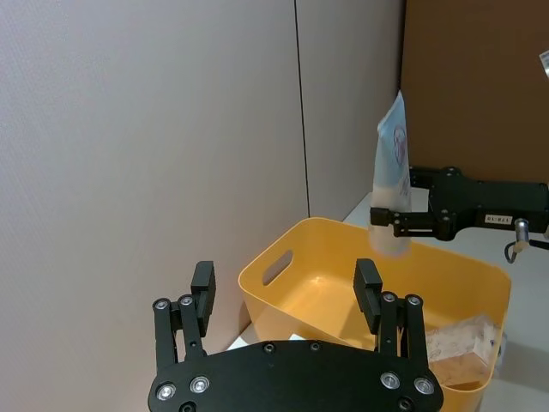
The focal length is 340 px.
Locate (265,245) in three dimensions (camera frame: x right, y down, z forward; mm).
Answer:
(-13, 58, 528)

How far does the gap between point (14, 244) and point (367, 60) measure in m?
0.674

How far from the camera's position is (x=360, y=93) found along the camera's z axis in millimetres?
700

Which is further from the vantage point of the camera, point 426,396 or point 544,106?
point 544,106

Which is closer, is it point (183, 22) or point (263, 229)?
point (183, 22)

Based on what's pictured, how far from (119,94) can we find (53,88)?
0.171 feet

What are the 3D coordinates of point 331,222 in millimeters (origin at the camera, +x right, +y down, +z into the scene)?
(94, 24, 551)

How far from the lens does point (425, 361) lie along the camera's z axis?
135 millimetres

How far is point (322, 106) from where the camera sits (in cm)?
58.2

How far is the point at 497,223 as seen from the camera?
30.4 cm

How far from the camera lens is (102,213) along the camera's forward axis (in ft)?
0.987

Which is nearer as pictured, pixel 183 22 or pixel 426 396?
pixel 426 396

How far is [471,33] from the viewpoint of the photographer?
0.725 metres

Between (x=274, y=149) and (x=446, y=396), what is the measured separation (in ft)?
1.162

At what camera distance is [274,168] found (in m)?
0.504

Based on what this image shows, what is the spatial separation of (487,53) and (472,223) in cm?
60.6

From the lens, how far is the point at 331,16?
542 mm

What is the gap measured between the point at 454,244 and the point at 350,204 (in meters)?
0.230

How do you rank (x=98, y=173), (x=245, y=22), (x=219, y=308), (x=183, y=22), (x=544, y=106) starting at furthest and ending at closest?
1. (x=544, y=106)
2. (x=219, y=308)
3. (x=245, y=22)
4. (x=183, y=22)
5. (x=98, y=173)

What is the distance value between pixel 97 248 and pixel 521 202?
381 millimetres

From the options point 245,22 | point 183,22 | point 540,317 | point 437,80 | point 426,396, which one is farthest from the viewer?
point 437,80

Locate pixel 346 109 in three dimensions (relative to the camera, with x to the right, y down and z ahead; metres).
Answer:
(0.142, -0.192, 0.660)

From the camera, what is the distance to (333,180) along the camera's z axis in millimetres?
678
